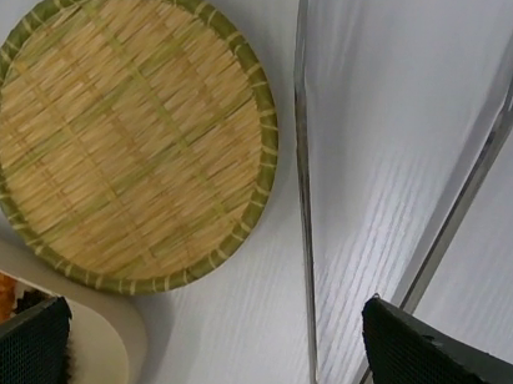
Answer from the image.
Question: From the fingertips, how far forward (along the gripper axis) is the round bamboo plate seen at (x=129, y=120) in inches? A rough figure will do. Just the number.
Answer: 6

Question: sideways offset the round bamboo plate vs gripper
(in inches) A rough figure will do. Just the number. Positive means left.
Answer: 2

